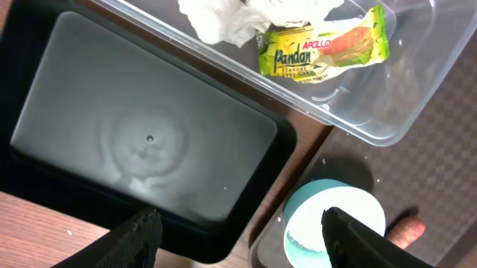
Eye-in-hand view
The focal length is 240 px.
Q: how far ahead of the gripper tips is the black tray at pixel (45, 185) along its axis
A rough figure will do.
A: 13 centimeters in the pointing direction.
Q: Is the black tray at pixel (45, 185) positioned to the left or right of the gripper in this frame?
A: From what I can see, left.
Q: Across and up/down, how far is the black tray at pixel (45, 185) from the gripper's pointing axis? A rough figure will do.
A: Shift 21 centimeters left and 9 centimeters down.
